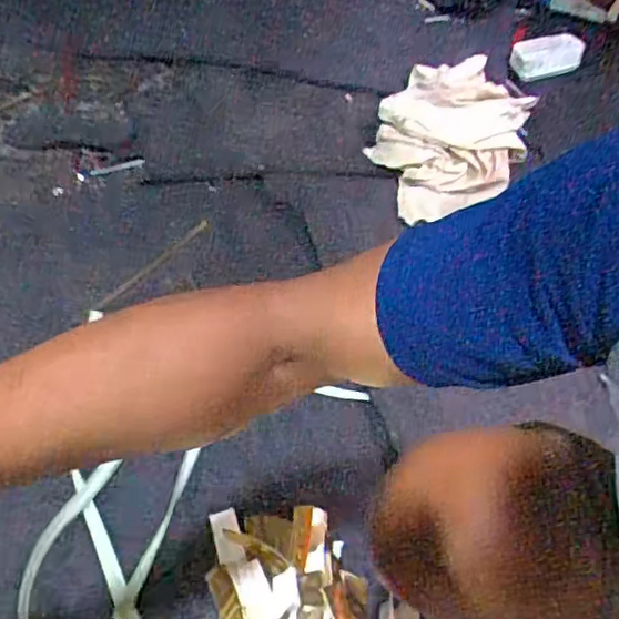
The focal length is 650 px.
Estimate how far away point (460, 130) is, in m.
1.059
